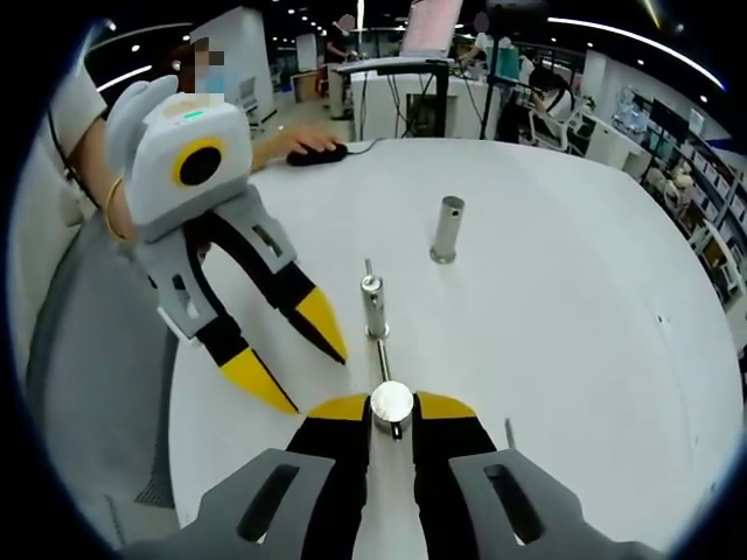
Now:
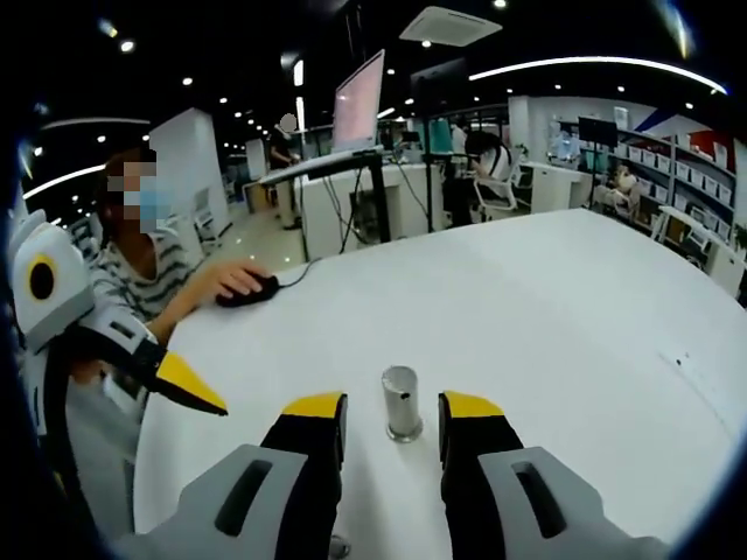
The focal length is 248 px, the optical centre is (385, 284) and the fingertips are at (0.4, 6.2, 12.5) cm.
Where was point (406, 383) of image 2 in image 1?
[456, 206]
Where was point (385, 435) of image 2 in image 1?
[428, 255]
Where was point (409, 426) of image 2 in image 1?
[447, 251]
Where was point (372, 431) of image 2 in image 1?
[417, 252]
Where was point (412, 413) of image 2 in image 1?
[453, 239]
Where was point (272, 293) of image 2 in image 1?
[341, 157]
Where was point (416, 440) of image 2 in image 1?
[450, 264]
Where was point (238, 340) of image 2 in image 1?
[306, 192]
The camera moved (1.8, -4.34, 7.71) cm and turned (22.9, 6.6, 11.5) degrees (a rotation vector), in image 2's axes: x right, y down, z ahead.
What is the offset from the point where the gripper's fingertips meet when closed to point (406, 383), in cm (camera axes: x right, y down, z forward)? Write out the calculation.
Same point in image 1: (456, 206)
Lens distortion: too large to triangulate
Estimated depth ≈ 12.1 cm
Right of the camera ≈ 1.1 cm
Down from the camera ≈ 5.1 cm
Offset = (right, down, depth) − fingertips = (1.1, 5.1, 12.1) − (0.4, 6.2, 12.5) = (0.7, -1.1, -0.4) cm
Between the fingers? maybe
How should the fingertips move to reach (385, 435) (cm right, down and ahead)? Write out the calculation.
Same point in image 1: (428, 255)
Lens distortion: too large to triangulate
Estimated depth ≈ 15.3 cm
Right of the camera ≈ 0.0 cm
Down from the camera ≈ 10.8 cm
Offset = (right, down, depth) − fingertips = (0.0, 10.8, 15.3) − (0.4, 6.2, 12.5) = (-0.4, 4.6, 2.8) cm
Between the fingers? no
